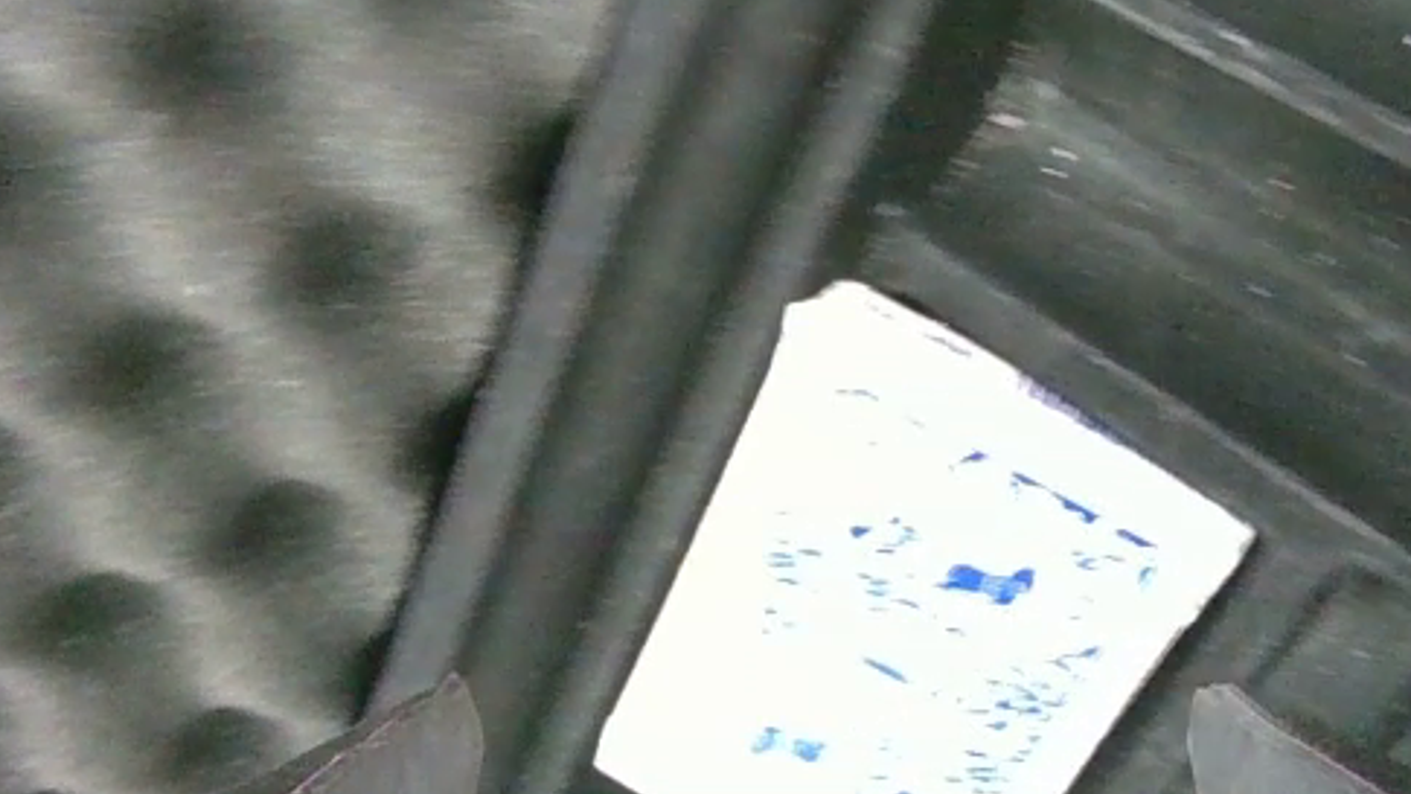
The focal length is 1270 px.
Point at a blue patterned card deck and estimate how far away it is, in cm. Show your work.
Location: (946, 577)
Endpoints: (707, 510), (1096, 743)
Size in pixels = sqrt((1096 - 707)^2 + (743 - 510)^2) = 453 px
Real size: about 6.8 cm
Depth = focal length * real size / size in pixels = 1270 * 6.8 / 453 = 19.1 cm
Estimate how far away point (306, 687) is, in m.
0.222
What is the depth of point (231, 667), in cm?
21.7
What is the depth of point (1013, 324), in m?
0.181
